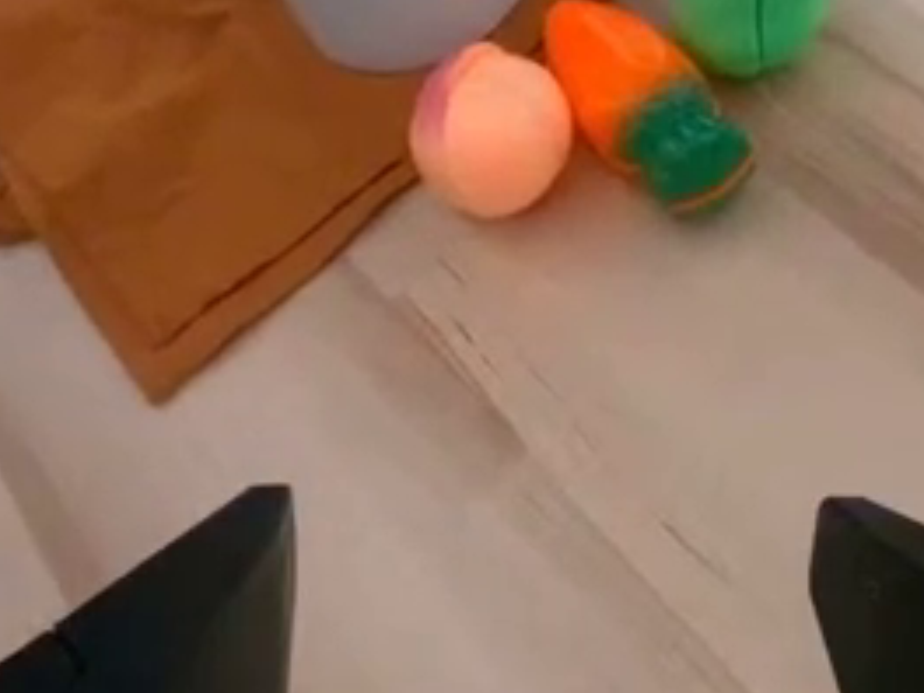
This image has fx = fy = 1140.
Of the peach-coloured ball seen at (x=495, y=131) and the brown cloth seen at (x=201, y=152), nearest the camera position is the peach-coloured ball.
The peach-coloured ball seen at (x=495, y=131) has a width of 4.9 cm.
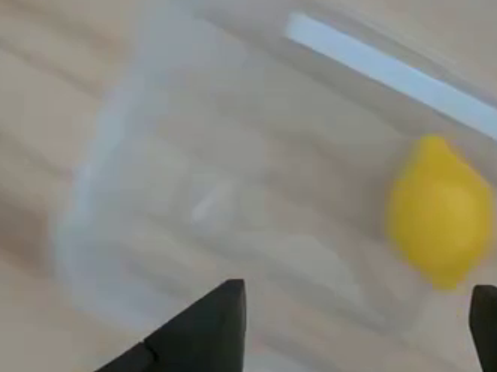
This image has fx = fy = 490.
The yellow fruit seen at (x=440, y=197) has a width of 4.9 cm.
